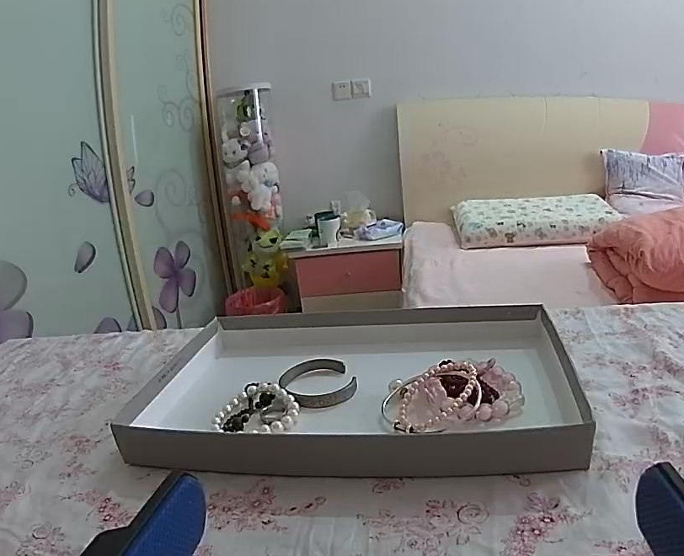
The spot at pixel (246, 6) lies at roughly 7 feet from the camera.
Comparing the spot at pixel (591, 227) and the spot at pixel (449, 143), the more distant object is the spot at pixel (449, 143).
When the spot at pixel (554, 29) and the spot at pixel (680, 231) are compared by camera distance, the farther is the spot at pixel (554, 29).
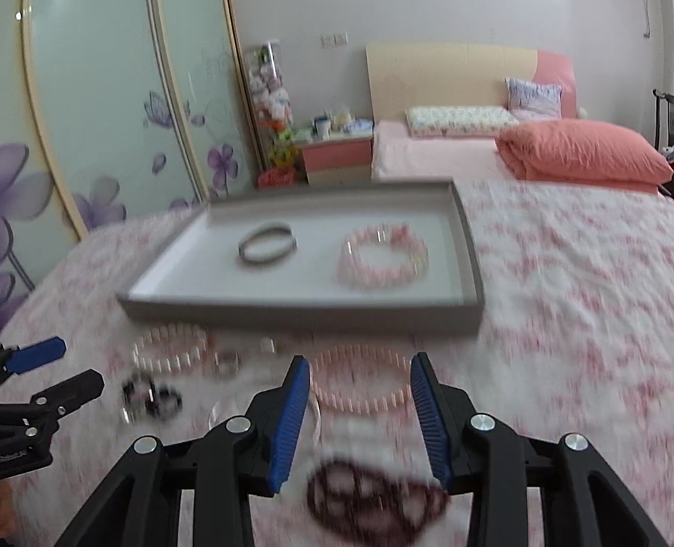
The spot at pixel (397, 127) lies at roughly 6 feet from the camera.
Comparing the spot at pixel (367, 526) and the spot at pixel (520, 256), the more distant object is the spot at pixel (520, 256).
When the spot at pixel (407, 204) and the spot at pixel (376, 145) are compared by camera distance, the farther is the spot at pixel (376, 145).
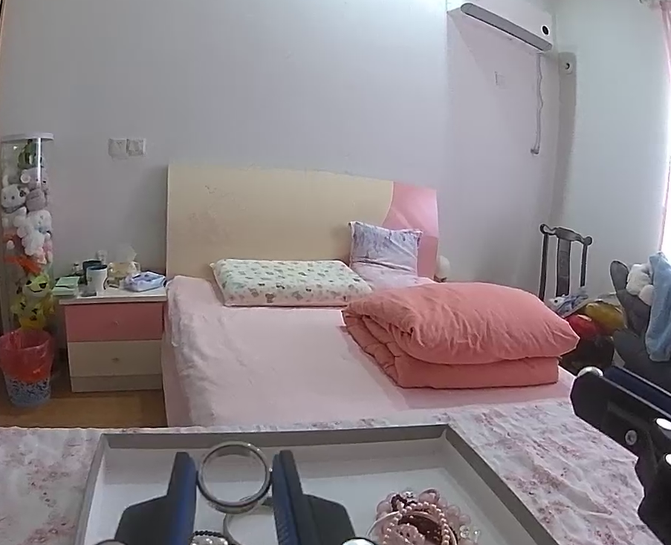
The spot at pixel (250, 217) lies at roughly 7 feet from the camera.
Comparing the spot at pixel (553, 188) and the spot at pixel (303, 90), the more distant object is the spot at pixel (553, 188).
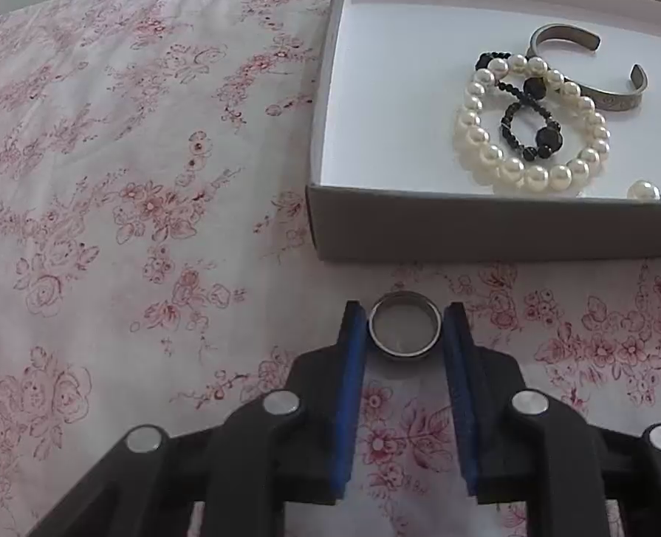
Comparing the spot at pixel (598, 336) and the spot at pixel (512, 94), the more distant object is the spot at pixel (512, 94).
